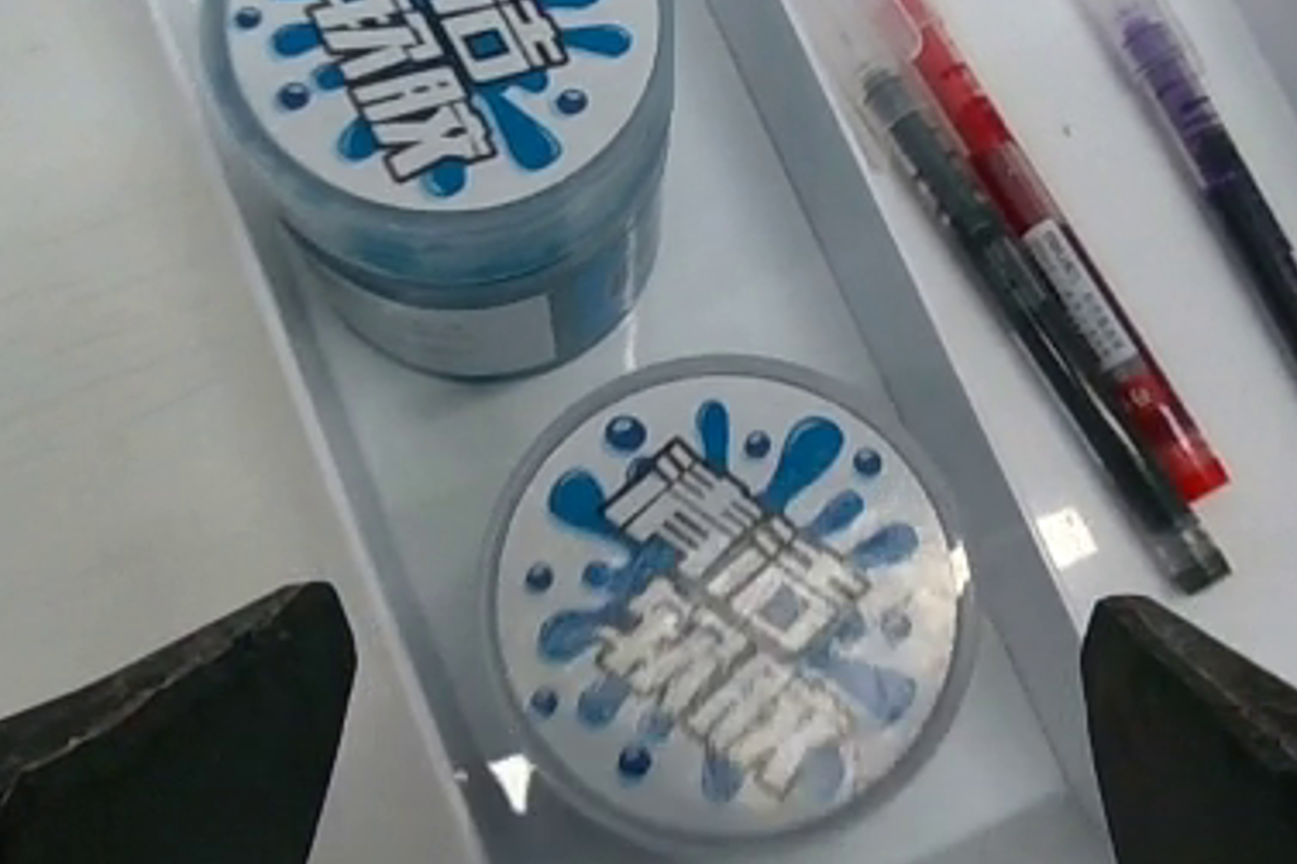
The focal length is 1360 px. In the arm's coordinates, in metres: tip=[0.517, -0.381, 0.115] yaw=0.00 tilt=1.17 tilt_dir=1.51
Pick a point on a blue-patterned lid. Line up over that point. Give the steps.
Blue-patterned lid: pixel (727, 586)
Where the gripper would land: (697, 648)
Error right in the image ≈ 0.003 m
Error up in the image ≈ 0.008 m
Image right, in the arm's axes = (cos(yaw), sin(yaw)) = (cos(0.00), sin(0.00)) = (1.000, 0.000)
Image up, in the arm's axes = (-sin(yaw), cos(yaw)) = (0.000, 1.000)
Move = error right * image right + error up * image up = 0.003 * (1.000, 0.000) + 0.008 * (0.000, 1.000) = (0.003, 0.008) m
New position = tip + move = (0.517, -0.381) + (0.003, 0.008) = (0.520, -0.373) m
Length of the move = sqrt(0.003^2 + 0.008^2) = 0.009 m
Lined up to begin with (within 0.02 m)? 0.009 < 0.02, so yes
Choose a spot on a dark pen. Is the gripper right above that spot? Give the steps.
Dark pen: pixel (848, 46)
Where the gripper would land: (697, 648)
Error right in the image ≈ 0.030 m
Error up in the image ≈ 0.121 m
Image right, in the arm's axes = (cos(yaw), sin(yaw)) = (cos(0.00), sin(0.00)) = (1.000, 0.000)
Image up, in the arm's axes = (-sin(yaw), cos(yaw)) = (0.000, 1.000)
Move = error right * image right + error up * image up = 0.030 * (1.000, 0.000) + 0.121 * (0.000, 1.000) = (0.030, 0.121) m
New position = tip + move = (0.517, -0.381) + (0.030, 0.121) = (0.547, -0.260) m
Length of the move = sqrt(0.030^2 + 0.121^2) = 0.125 m
Lined up (within 0.02 m)? 0.125 >= 0.02, so no
